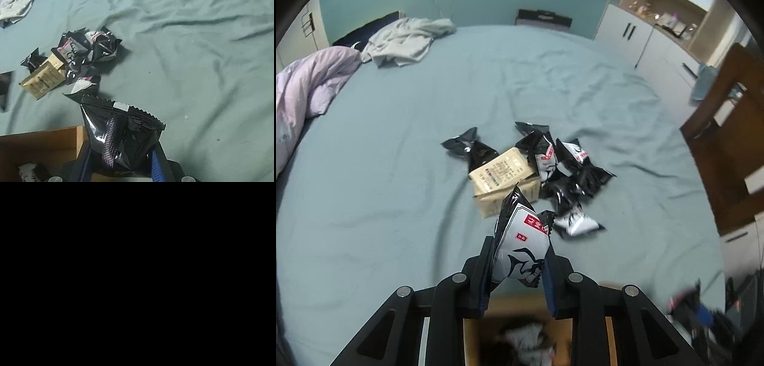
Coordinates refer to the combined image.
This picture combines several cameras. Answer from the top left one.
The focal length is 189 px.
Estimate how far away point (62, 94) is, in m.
0.319
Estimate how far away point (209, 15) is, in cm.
28.5
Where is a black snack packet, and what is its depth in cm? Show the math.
Pixel: (121, 131)
Edge pixels: (106, 175), (125, 104)
Apparent span = √((125 − 106)² + (175 − 104)²) = 73 px
True span ≈ 4.4 cm
Distance from the camera = focal length × true span ÷ apparent span = 189 × 4.4 ÷ 73 = 11.4 cm
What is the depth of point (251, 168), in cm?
16.5
